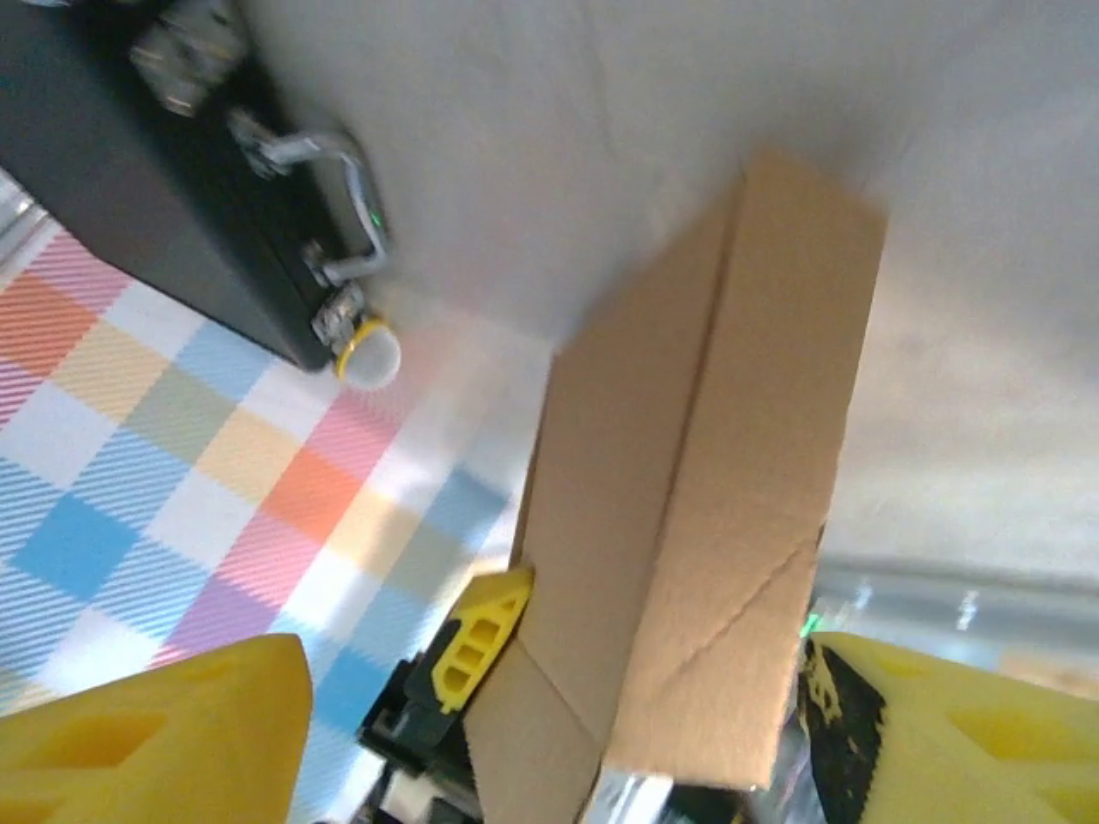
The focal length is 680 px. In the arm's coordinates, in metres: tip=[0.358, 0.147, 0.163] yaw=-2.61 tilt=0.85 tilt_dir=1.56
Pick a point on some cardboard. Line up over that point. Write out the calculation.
Cardboard: pixel (680, 479)
Going straight down, the gripper lands at: (904, 16)
Offset right in the picture ≈ 0.003 m
Offset up in the picture ≈ -0.046 m
Picture right, in the arm's axes = (cos(yaw), sin(yaw)) = (cos(-2.61), sin(-2.61)) = (-0.862, -0.507)
Picture up, in the arm's axes = (-sin(yaw), cos(yaw)) = (0.507, -0.862)
Move = offset right * picture right + offset up * picture up = 0.003 * (-0.862, -0.507) + (-0.046) * (0.507, -0.862) = (-0.026, 0.038) m
Goal = tip + move = (0.358, 0.147) + (-0.026, 0.038) = (0.332, 0.185) m
Distance to move = sqrt((-0.026)^2 + 0.038^2) = 0.046 m
Lined up to begin with (within 0.02 m)? 0.046 >= 0.02, so no
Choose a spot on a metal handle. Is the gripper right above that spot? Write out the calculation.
Metal handle: pixel (272, 155)
Going straight down, the gripper lands at: (904, 16)
Offset right in the picture ≈ -0.209 m
Offset up in the picture ≈ -0.117 m
Picture right, in the arm's axes = (cos(yaw), sin(yaw)) = (cos(-2.61), sin(-2.61)) = (-0.862, -0.507)
Picture up, in the arm's axes = (-sin(yaw), cos(yaw)) = (0.507, -0.862)
Move = offset right * picture right + offset up * picture up = -0.209 * (-0.862, -0.507) + (-0.117) * (0.507, -0.862) = (0.121, 0.207) m
Goal = tip + move = (0.358, 0.147) + (0.121, 0.207) = (0.479, 0.354) m
Distance to move = sqrt(0.121^2 + 0.207^2) = 0.240 m
Lined up (within 0.02 m)? 0.240 >= 0.02, so no
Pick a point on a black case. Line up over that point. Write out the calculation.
Black case: pixel (155, 187)
Going straight down, the gripper lands at: (904, 16)
Offset right in the picture ≈ -0.242 m
Offset up in the picture ≈ -0.118 m
Picture right, in the arm's axes = (cos(yaw), sin(yaw)) = (cos(-2.61), sin(-2.61)) = (-0.862, -0.507)
Picture up, in the arm's axes = (-sin(yaw), cos(yaw)) = (0.507, -0.862)
Move = offset right * picture right + offset up * picture up = -0.242 * (-0.862, -0.507) + (-0.118) * (0.507, -0.862) = (0.149, 0.224) m
Goal = tip + move = (0.358, 0.147) + (0.149, 0.224) = (0.507, 0.371) m
Distance to move = sqrt(0.149^2 + 0.224^2) = 0.269 m
Lined up to begin with (within 0.02 m)? 0.269 >= 0.02, so no
